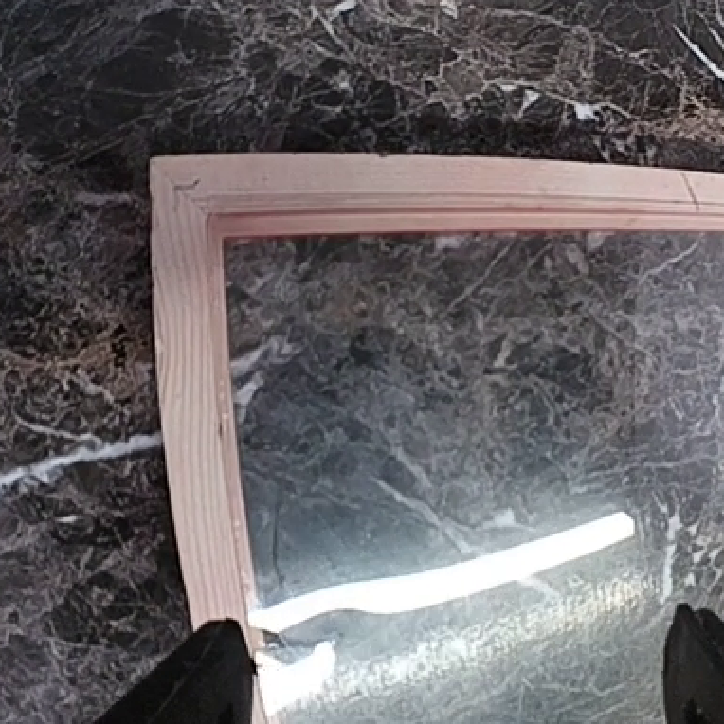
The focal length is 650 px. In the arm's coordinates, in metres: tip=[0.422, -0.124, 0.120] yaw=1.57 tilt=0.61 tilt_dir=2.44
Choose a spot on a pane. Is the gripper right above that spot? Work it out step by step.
Pane: pixel (453, 400)
Spot straight below the gripper: (317, 504)
Offset right in the image ~ 0.045 m
Offset up in the image ~ 0.030 m
Image right, in the arm's axes = (cos(yaw), sin(yaw)) = (cos(1.57), sin(1.57)) = (0.001, 1.000)
Image up, in the arm's axes = (-sin(yaw), cos(yaw)) = (-1.000, 0.001)
Move = offset right * image right + offset up * image up = 0.045 * (0.001, 1.000) + 0.030 * (-1.000, 0.001) = (-0.030, 0.045) m
Goal = tip + move = (0.422, -0.124) + (-0.030, 0.045) = (0.392, -0.079) m
Distance to move = sqrt((-0.030)**2 + 0.045**2) = 0.054 m
Lined up (within 0.02 m)? 0.054 >= 0.02, so no
